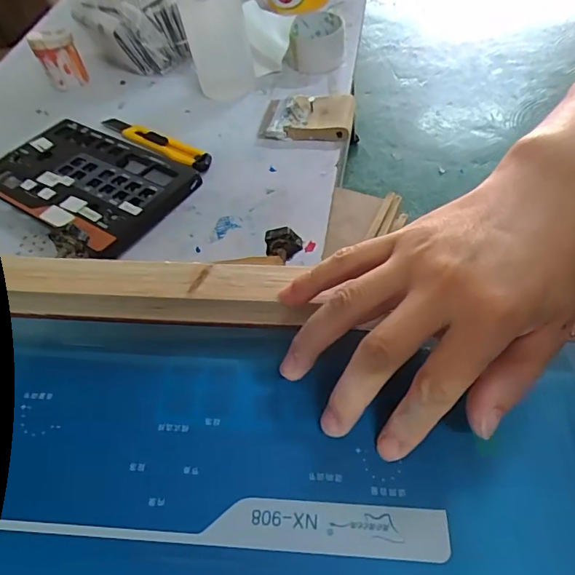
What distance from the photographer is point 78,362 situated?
0.972 feet

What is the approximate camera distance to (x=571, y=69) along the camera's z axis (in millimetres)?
1769

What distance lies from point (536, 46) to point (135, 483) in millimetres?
2218

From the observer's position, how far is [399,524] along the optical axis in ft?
0.772

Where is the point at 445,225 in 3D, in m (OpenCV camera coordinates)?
(0.084, -0.033, 0.252)

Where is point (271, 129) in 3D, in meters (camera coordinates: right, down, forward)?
(-0.020, -0.194, 0.580)

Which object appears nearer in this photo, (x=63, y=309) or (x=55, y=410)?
(x=55, y=410)

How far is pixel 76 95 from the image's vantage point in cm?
69.5

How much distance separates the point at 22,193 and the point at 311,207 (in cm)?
33.3

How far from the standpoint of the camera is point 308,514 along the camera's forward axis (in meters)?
0.240

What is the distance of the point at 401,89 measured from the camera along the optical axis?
1805 mm

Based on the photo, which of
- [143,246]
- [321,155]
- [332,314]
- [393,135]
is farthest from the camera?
[393,135]

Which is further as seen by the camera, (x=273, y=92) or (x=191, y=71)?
(x=191, y=71)

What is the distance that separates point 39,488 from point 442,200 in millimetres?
1378

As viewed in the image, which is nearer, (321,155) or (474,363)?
(474,363)

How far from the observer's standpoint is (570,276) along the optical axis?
228 mm

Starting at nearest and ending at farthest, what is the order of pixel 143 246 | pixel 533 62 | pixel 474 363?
pixel 474 363 < pixel 143 246 < pixel 533 62

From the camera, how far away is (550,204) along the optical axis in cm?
24.3

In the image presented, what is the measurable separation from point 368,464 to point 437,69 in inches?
76.78

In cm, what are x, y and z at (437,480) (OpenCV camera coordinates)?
(7.9, 10.1, 24.7)

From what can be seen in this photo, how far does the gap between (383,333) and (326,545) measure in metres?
0.108

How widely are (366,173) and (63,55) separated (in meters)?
1.066

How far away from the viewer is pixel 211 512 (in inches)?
9.55
